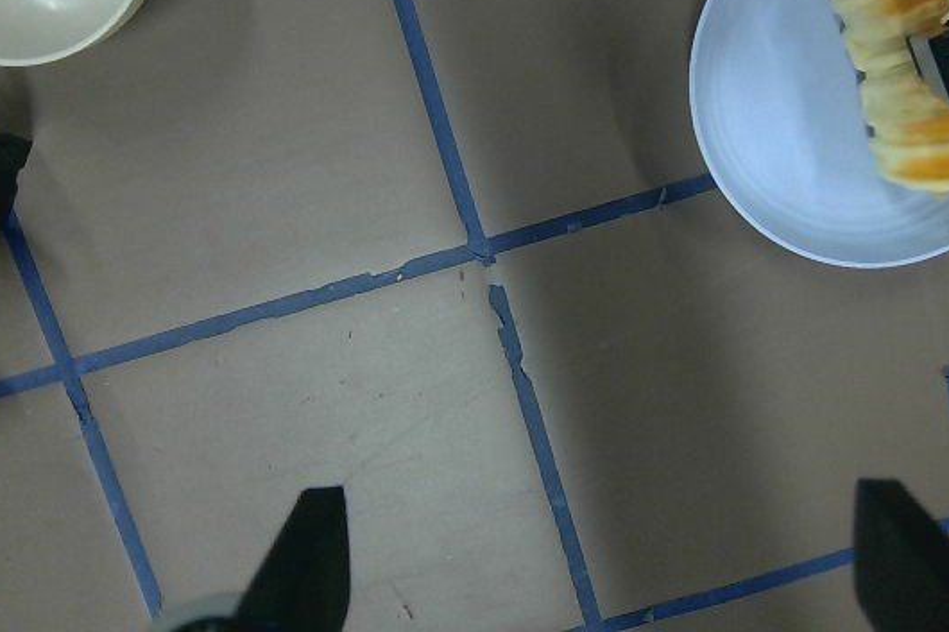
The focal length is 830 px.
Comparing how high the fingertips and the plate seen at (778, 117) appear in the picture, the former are lower.
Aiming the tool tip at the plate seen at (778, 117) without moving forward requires 12.4 cm to the right and 7.4 cm up.
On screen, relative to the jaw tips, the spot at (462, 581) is lower.
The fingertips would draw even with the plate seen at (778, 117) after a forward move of 30.3 cm.
